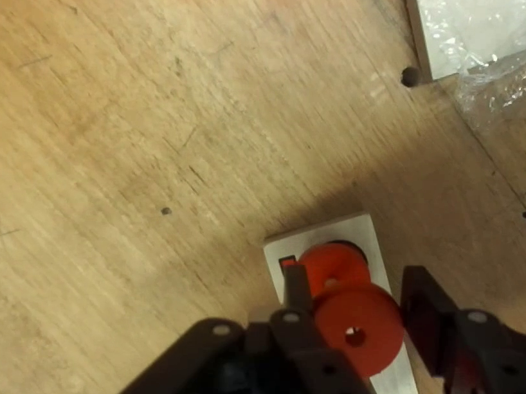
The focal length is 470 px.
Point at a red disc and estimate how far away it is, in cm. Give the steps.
Location: (356, 308)
Edge pixels: (327, 288), (395, 356)
Apparent span = √((395 - 327)² + (356 - 288)²) = 96 px
Physical span ≈ 3.2 cm
Depth = focal length · physical span / apparent span = 470 · 3.2 / 96 = 15.7 cm
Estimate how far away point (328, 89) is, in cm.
22.2
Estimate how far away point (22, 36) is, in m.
0.22
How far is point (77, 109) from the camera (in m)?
0.22
